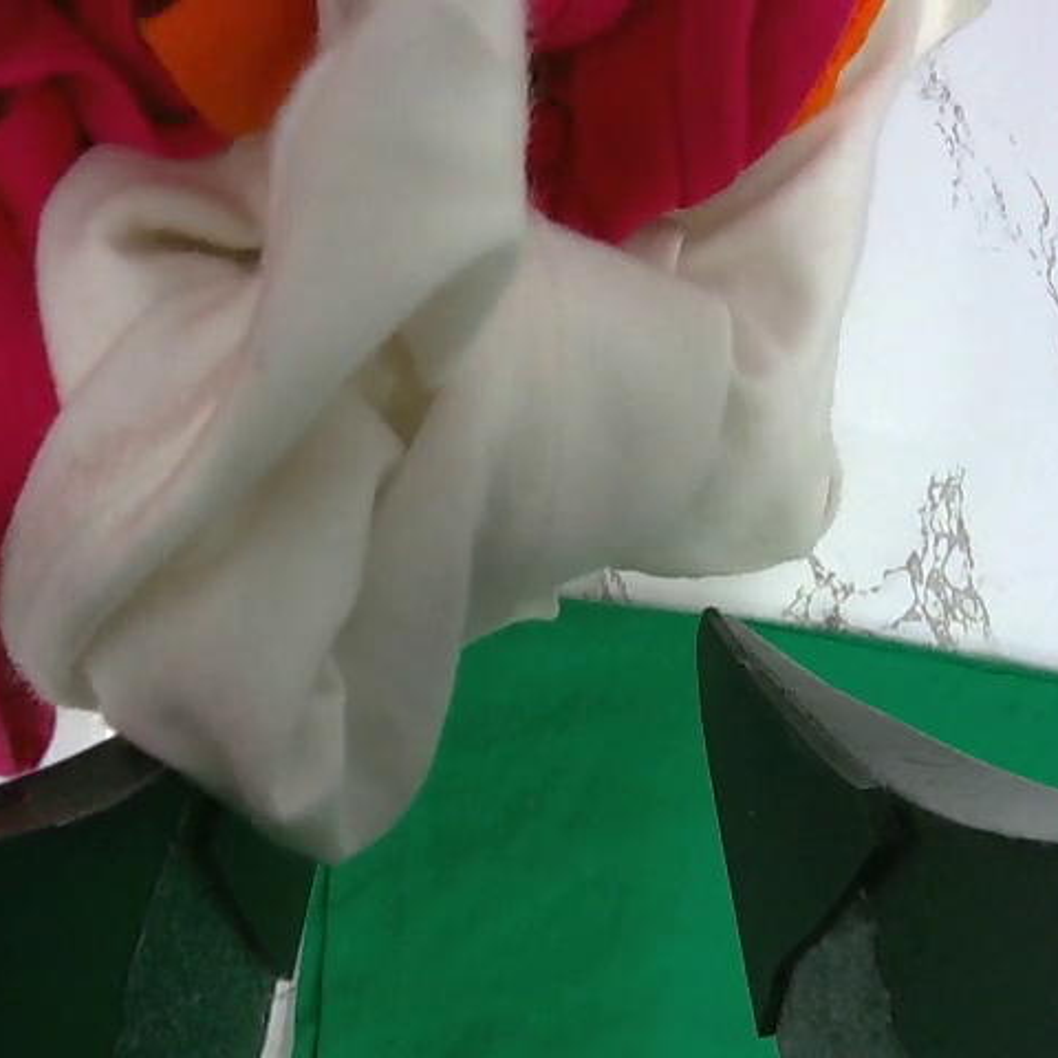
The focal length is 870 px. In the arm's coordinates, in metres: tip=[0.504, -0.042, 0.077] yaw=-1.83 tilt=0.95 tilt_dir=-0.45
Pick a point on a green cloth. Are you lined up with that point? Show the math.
Green cloth: at (543, 913)
Going straight down, the gripper lands at: (458, 622)
Error right in the image ≈ 0.021 m
Error up in the image ≈ -0.072 m
Image right, in the arm's axes = (cos(yaw), sin(yaw)) = (cos(-1.83), sin(-1.83)) = (-0.256, -0.967)
Image up, in the arm's axes = (-sin(yaw), cos(yaw)) = (0.967, -0.256)
Move = error right × image right + error up × image up = 0.021 × (-0.256, -0.967) + (-0.072) × (0.967, -0.256) = (-0.075, -0.002) m
New position = tip + move = (0.504, -0.042) + (-0.075, -0.002) = (0.429, -0.044) m
Distance to move = √((-0.075)² + (-0.002)²) = 0.075 m
Lined up (within 0.02 m)? 0.075 ≥ 0.02, so no
